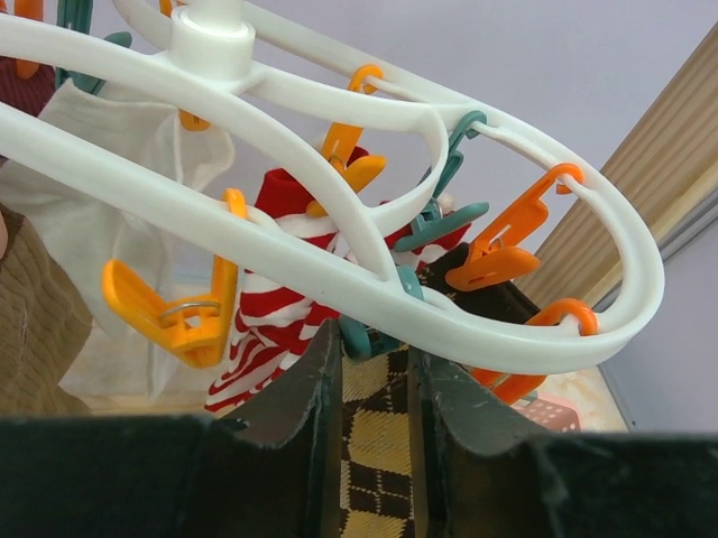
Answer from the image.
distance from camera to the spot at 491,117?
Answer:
Roughly 7.6 inches
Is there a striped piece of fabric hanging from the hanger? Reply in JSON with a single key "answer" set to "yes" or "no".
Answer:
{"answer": "yes"}
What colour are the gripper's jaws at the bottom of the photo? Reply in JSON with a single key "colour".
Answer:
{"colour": "black"}
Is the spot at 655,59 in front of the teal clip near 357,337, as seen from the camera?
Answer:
No
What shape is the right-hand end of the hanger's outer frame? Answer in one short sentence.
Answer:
It is a rounded curve.
